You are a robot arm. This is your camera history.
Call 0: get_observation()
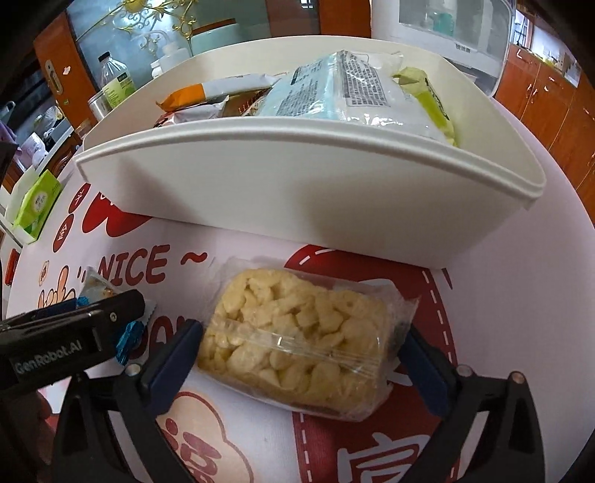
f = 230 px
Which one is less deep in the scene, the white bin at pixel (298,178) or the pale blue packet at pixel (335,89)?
the white bin

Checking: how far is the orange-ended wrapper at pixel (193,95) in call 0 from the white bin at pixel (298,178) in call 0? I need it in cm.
16.2 centimeters

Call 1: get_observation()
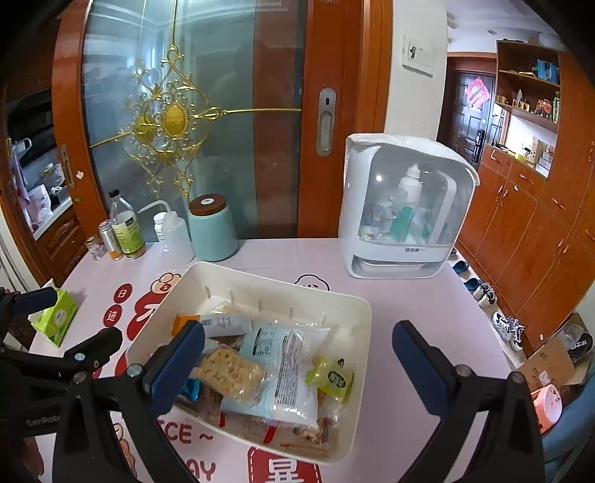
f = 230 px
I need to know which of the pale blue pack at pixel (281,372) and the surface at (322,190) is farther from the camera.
the surface at (322,190)

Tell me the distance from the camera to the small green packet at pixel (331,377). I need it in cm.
25.4 centimeters

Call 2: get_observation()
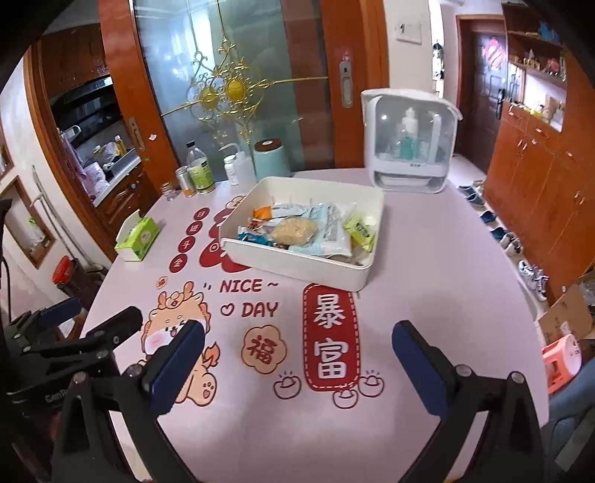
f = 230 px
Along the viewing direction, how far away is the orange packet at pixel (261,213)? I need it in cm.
51.3 centimeters

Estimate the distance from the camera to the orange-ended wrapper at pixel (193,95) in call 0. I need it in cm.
15.0 centimeters

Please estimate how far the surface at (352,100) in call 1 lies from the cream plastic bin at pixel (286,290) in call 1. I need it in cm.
41.7 centimeters

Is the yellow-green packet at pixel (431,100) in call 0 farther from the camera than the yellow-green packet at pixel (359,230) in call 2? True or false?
false

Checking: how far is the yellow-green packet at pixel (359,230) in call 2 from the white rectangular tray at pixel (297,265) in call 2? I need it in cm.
13.8 centimeters

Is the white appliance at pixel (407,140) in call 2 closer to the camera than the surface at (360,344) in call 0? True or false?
false

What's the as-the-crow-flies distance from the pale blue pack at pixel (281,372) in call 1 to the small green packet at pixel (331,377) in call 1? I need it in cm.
6.3 centimeters

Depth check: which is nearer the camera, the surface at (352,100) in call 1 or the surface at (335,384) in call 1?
the surface at (335,384) in call 1

